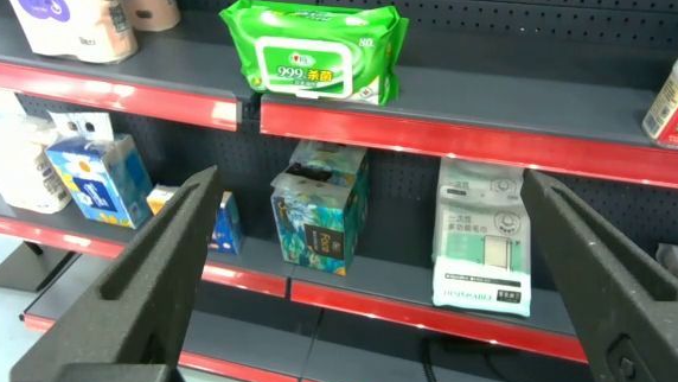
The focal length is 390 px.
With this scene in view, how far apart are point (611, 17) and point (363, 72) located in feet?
1.446

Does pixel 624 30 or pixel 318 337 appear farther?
pixel 318 337

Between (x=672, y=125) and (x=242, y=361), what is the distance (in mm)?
944

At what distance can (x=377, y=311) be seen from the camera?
71.0 centimetres

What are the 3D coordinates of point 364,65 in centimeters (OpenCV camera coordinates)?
(3.0, -14.0, 43.8)

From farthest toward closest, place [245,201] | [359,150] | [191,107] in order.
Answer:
[245,201] → [359,150] → [191,107]

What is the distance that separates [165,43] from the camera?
61.1cm

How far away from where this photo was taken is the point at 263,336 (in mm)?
1010

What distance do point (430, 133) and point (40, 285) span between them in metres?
1.461

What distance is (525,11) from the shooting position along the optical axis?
2.021ft

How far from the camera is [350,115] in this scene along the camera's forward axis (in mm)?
468

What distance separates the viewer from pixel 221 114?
49.4 cm

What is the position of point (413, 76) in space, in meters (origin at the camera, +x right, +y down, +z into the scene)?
(0.103, -0.157, 0.536)

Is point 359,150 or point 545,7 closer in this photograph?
point 545,7

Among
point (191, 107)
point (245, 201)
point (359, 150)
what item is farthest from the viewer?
point (245, 201)

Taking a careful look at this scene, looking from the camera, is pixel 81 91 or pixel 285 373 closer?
pixel 81 91

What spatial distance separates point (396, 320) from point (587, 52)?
54.3 cm

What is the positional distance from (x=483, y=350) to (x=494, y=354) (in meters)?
0.031

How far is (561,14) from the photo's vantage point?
0.608 metres

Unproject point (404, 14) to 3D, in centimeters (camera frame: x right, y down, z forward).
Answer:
(11.2, -29.6, 65.8)

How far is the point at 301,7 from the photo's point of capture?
0.463 meters

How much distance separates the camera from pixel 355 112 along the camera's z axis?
1.532 ft

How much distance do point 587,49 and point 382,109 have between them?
387mm
